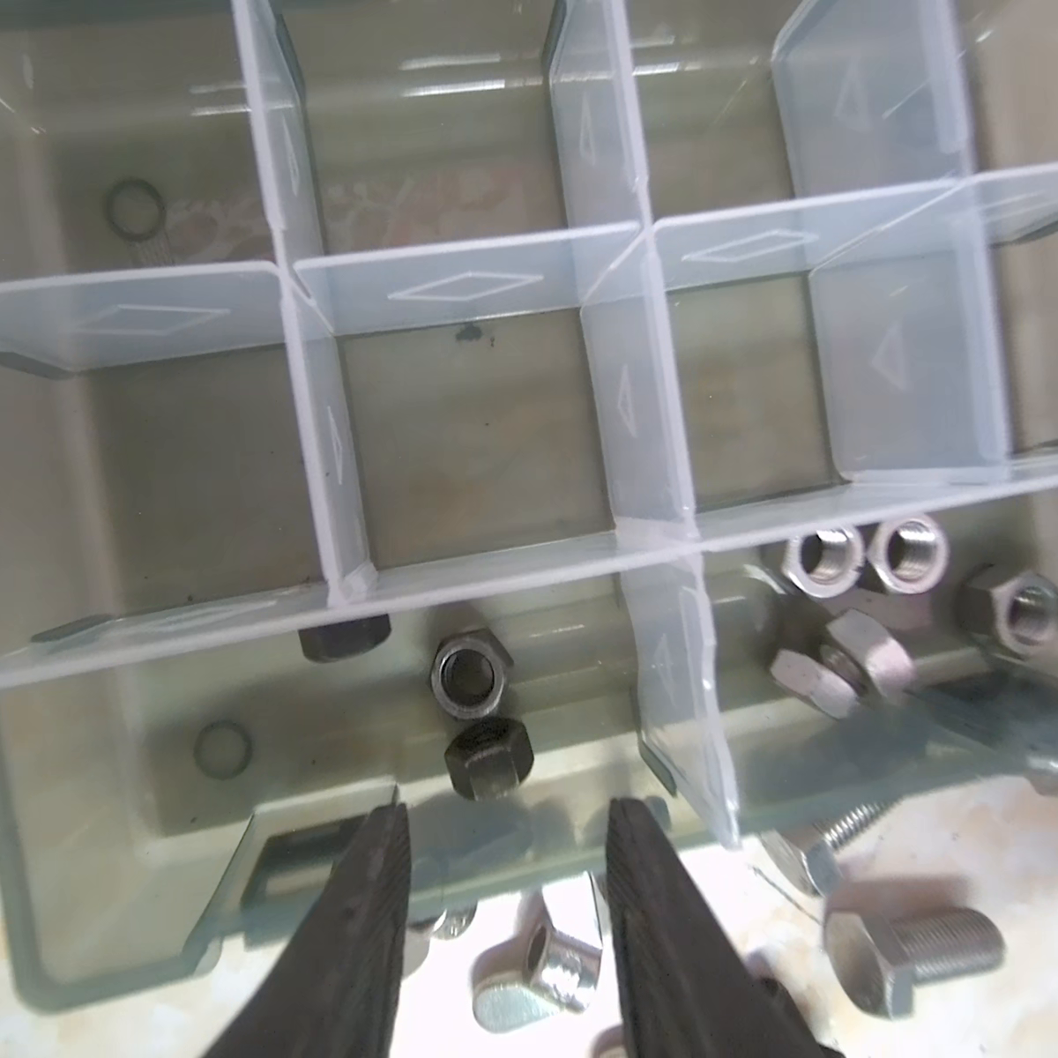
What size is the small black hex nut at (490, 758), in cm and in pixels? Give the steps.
Actual size ≈ 2.3 cm
Opposite edges: (448, 773), (530, 745)
Apparent size = √((530 - 448)² + (773 - 745)²) = 87 px
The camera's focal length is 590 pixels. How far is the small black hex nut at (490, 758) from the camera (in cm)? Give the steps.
Depth = focal length × actual size / apparent size = 590 × 2.3 / 87 = 15.6 cm
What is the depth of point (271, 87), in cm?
11.5
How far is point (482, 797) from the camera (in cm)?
15.5
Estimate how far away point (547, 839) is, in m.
0.135
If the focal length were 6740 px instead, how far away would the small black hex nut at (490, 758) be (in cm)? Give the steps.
Depth = focal length × actual size / apparent size = 6740 × 2.3 / 87 = 178.2 cm
